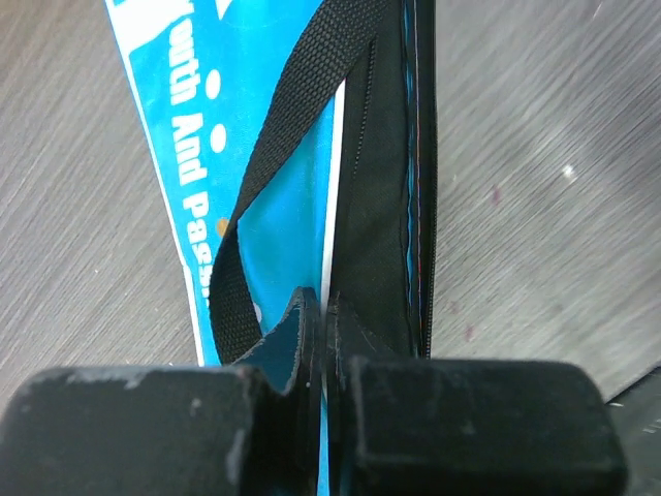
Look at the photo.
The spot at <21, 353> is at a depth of 28.2 centimeters.
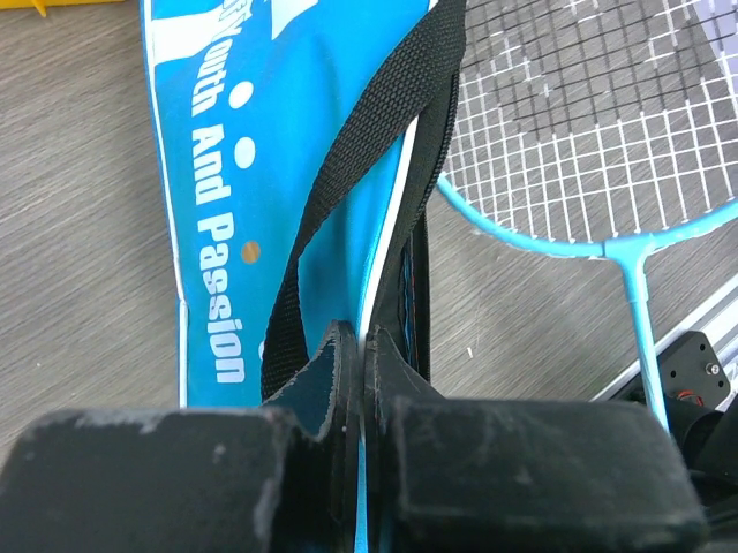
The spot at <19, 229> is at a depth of 26.0 centimeters.
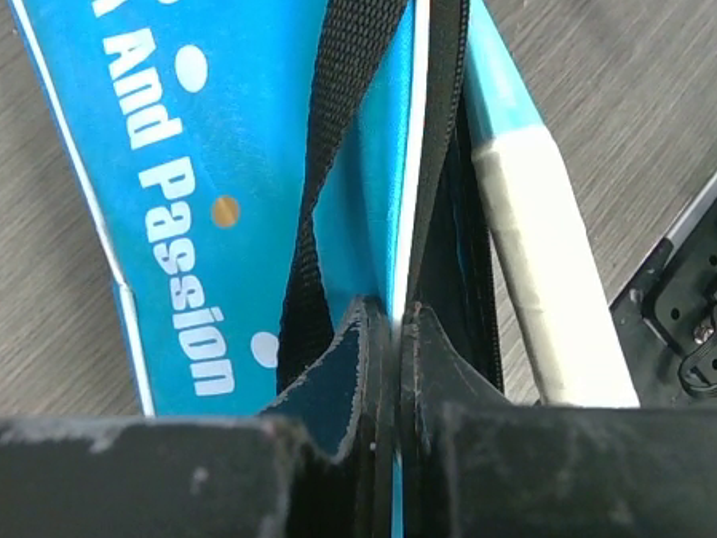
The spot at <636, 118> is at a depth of 32.4 centimeters.
